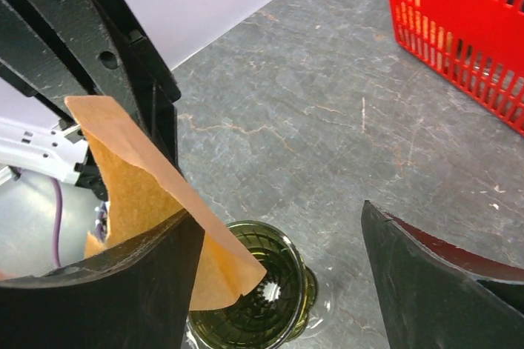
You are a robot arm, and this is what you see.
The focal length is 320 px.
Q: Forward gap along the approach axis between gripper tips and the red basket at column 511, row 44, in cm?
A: 24.2 cm
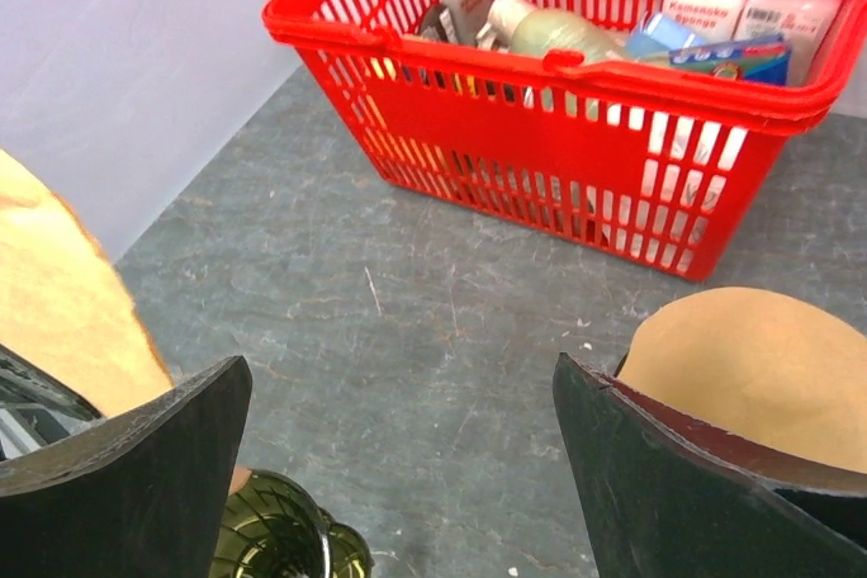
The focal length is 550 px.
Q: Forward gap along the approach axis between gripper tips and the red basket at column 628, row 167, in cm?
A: 25.5 cm
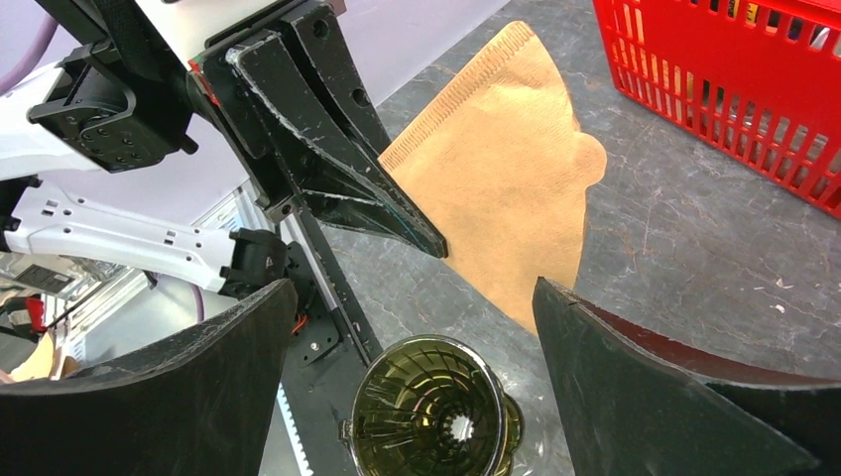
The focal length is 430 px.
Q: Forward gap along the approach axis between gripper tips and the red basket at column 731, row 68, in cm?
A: 26.1 cm
